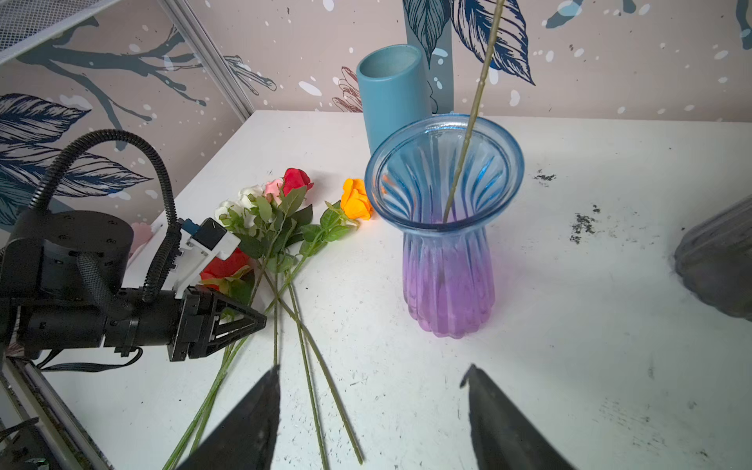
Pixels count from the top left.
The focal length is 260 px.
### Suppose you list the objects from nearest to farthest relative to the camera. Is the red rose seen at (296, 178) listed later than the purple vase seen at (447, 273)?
yes

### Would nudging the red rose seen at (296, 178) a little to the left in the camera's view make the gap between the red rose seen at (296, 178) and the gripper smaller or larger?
larger

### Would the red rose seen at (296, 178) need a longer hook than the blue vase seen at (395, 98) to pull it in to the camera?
yes

